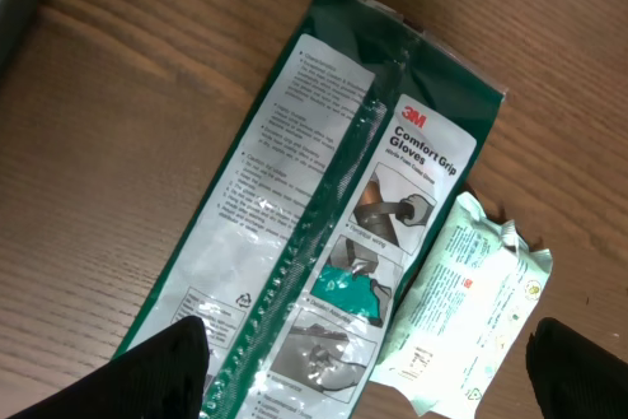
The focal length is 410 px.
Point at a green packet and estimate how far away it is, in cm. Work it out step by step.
Position in the image: (293, 264)
Edges: (217, 170), (411, 277)
Apparent span = √((411 − 217)² + (277 − 170)²) = 222 px
True span ≈ 13.2 cm
Distance from the camera = focal length × true span / apparent span = 410 × 13.2 / 222 = 24.4 cm
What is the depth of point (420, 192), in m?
0.255
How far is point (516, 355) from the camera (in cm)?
29.1
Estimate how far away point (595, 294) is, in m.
0.307
